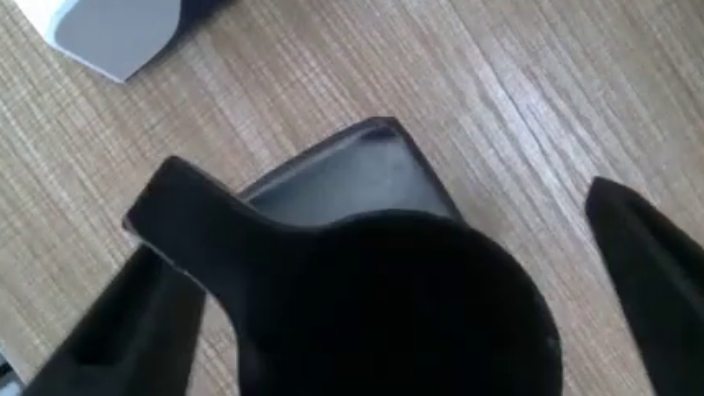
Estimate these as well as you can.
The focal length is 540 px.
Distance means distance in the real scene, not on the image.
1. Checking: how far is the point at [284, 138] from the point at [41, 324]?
0.094 metres
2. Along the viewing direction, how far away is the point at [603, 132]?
0.150 metres
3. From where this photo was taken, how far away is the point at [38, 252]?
0.162 metres
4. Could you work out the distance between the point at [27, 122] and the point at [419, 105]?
0.116 metres
